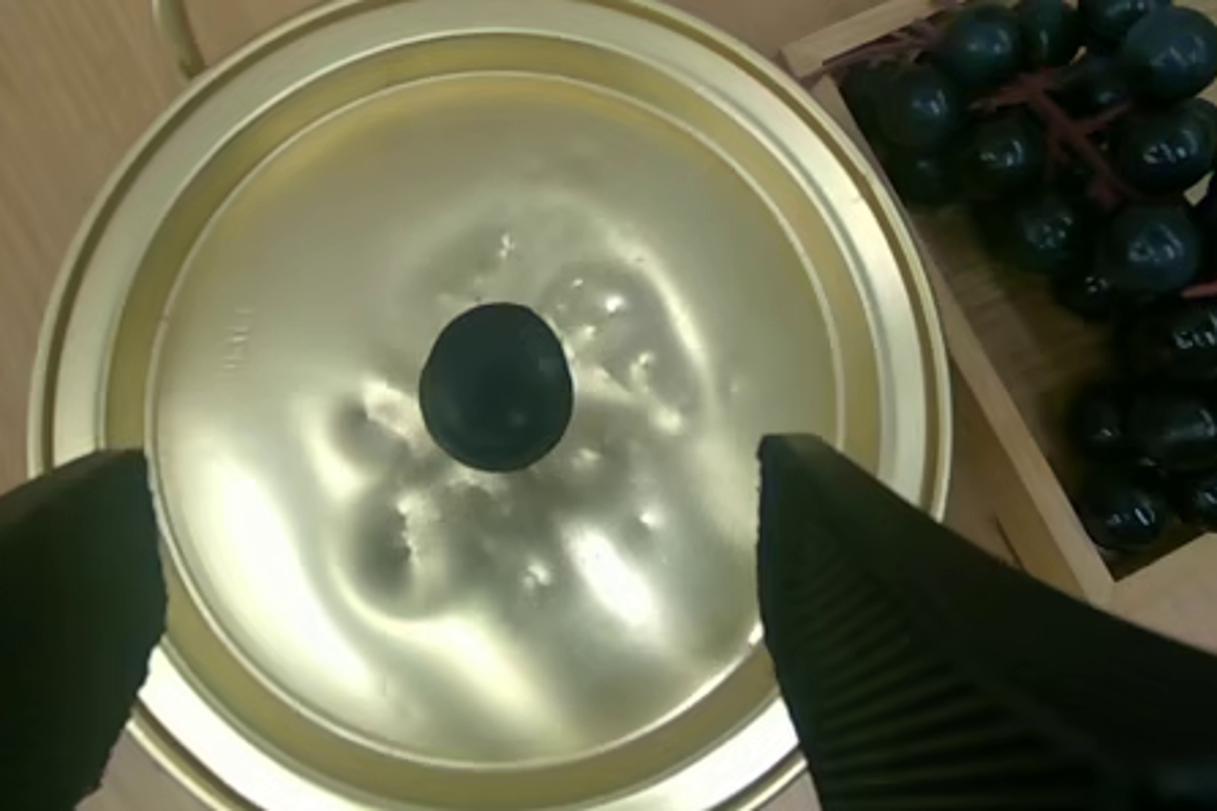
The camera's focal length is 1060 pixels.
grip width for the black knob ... 26 mm
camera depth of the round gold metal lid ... 188 mm
